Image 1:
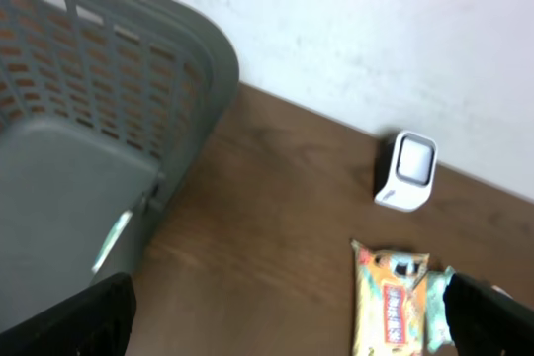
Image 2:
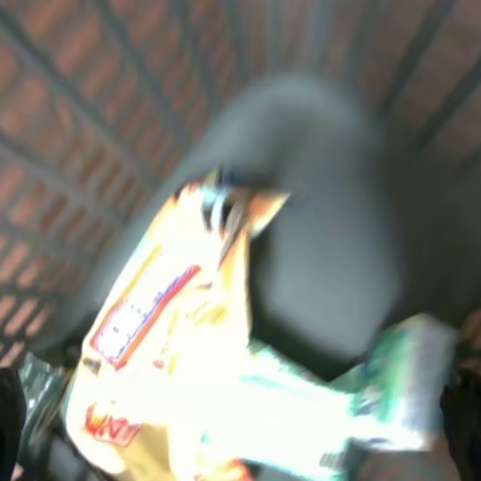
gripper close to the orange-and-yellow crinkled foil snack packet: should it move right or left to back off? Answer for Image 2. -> right
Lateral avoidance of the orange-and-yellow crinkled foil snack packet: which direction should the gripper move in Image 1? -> left
